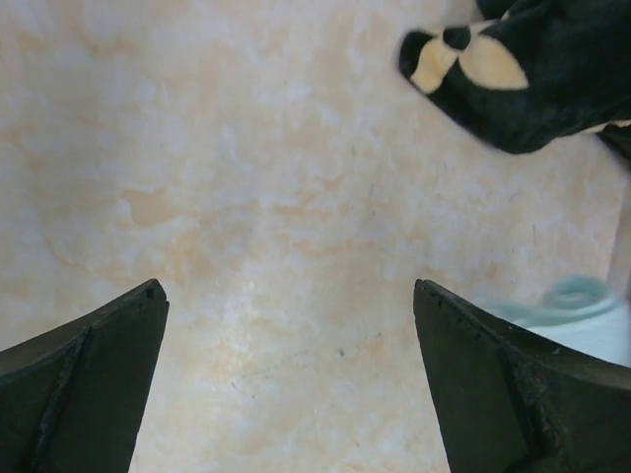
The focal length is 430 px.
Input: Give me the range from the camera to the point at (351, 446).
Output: about 15.1 inches
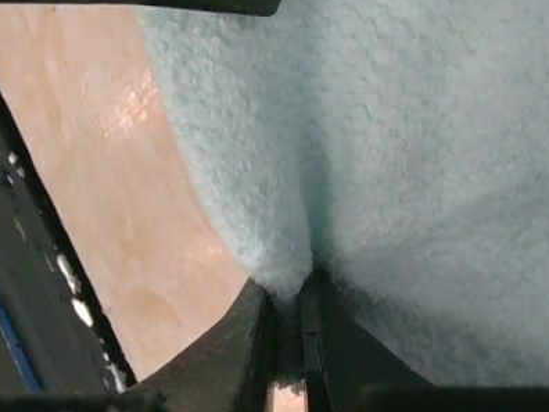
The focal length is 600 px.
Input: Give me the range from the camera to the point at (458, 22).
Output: about 4.1 inches
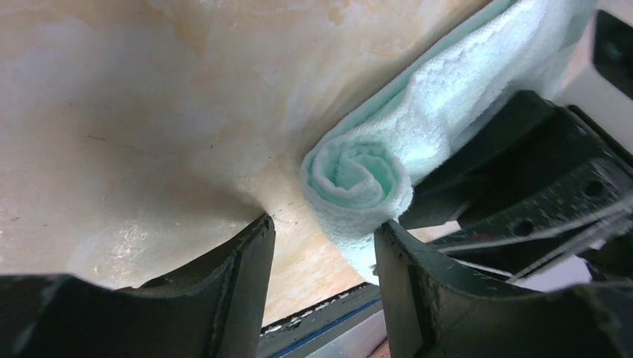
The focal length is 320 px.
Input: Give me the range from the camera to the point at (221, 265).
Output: about 3.3 inches
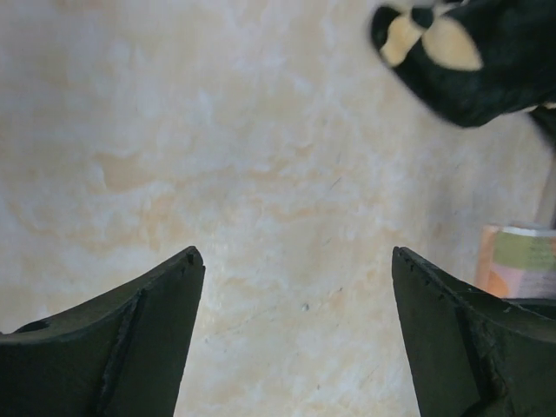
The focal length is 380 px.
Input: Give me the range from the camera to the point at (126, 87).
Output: about 10.3 inches
